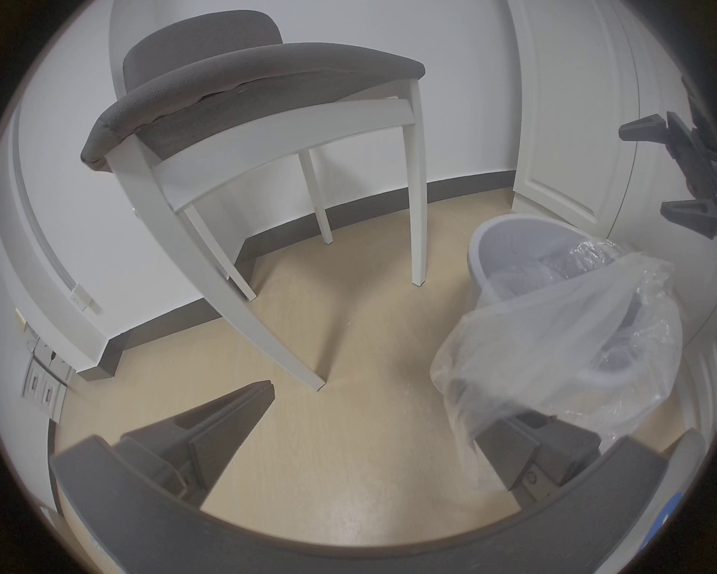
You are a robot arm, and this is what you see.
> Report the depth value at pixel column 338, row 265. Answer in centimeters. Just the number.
58
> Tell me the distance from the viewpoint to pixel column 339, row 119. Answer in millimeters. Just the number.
155
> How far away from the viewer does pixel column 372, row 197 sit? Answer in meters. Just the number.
0.70
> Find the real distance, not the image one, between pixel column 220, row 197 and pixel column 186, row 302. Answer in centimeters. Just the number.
37
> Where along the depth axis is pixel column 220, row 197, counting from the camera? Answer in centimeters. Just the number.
54
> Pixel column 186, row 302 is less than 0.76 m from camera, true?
Yes.
